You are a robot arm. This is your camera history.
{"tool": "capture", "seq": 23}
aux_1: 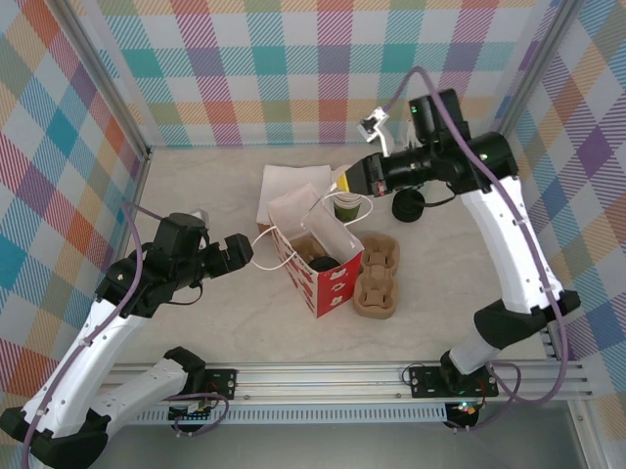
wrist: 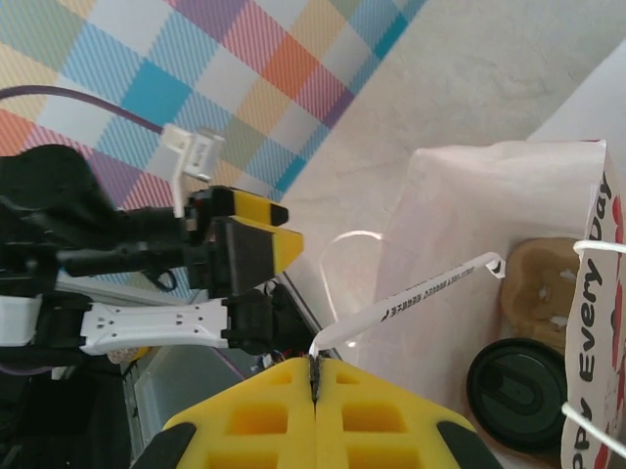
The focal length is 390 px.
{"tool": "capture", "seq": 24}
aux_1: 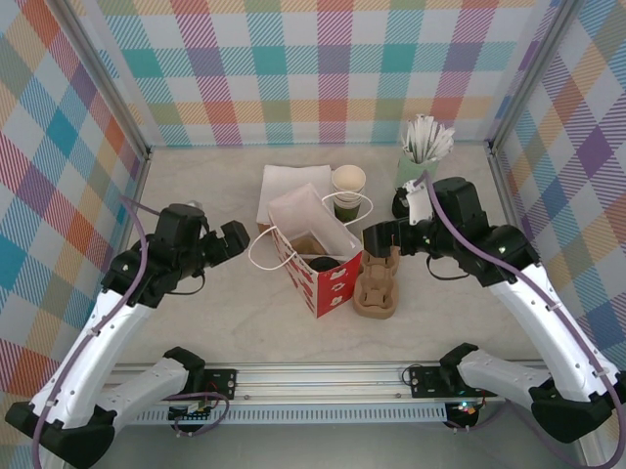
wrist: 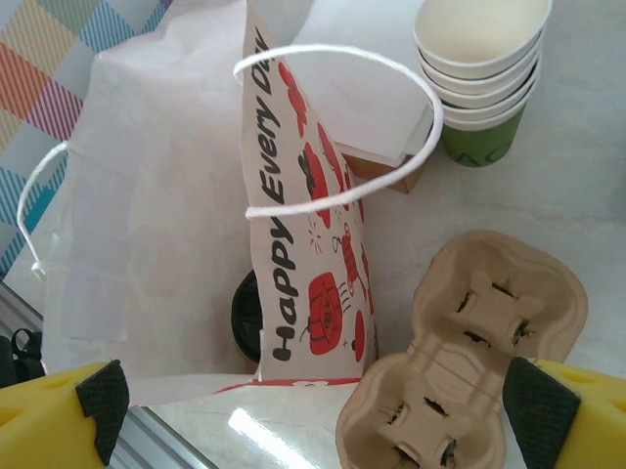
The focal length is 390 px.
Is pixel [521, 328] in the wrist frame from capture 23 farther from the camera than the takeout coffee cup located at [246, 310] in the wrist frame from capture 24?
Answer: yep
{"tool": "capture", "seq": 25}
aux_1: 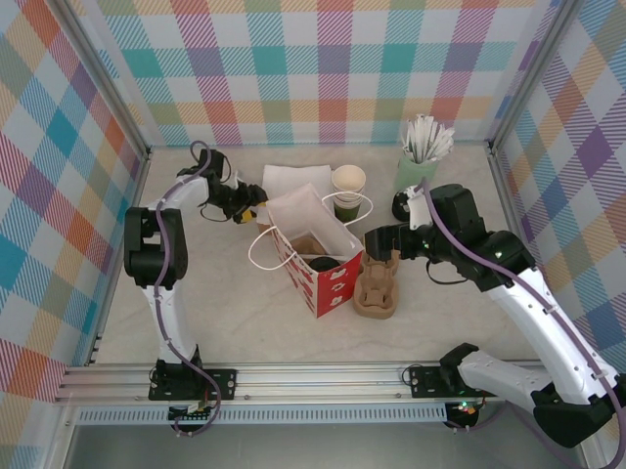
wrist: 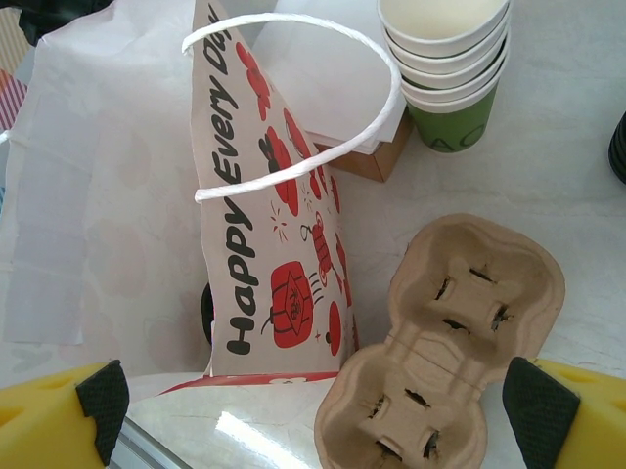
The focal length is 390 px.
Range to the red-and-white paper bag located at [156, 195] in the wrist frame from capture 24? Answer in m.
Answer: 0.293 metres
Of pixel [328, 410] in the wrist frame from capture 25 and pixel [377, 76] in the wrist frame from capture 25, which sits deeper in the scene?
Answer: pixel [377, 76] in the wrist frame from capture 25
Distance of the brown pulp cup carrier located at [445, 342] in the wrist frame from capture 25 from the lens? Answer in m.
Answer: 0.263 metres
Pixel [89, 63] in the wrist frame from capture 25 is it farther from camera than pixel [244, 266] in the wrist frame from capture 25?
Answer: yep
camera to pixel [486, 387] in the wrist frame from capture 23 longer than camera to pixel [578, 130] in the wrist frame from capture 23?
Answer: nope
